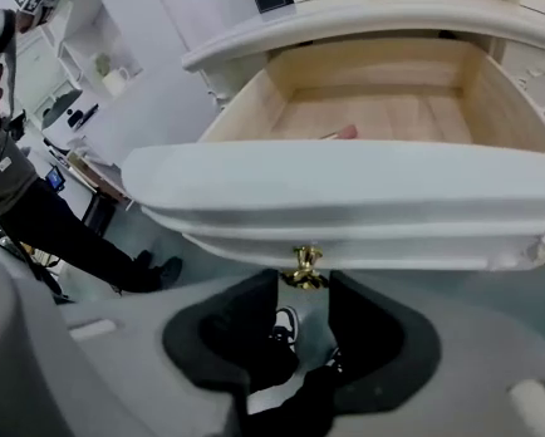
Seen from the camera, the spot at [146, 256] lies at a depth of 123.4 cm.
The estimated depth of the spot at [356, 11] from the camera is 11.5 cm.
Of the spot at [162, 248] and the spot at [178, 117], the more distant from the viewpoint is the spot at [162, 248].
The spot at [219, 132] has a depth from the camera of 19.0 cm.
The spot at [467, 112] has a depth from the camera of 15.2 cm.
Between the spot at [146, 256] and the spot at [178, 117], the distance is 95.1 cm.
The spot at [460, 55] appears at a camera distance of 12.7 cm.
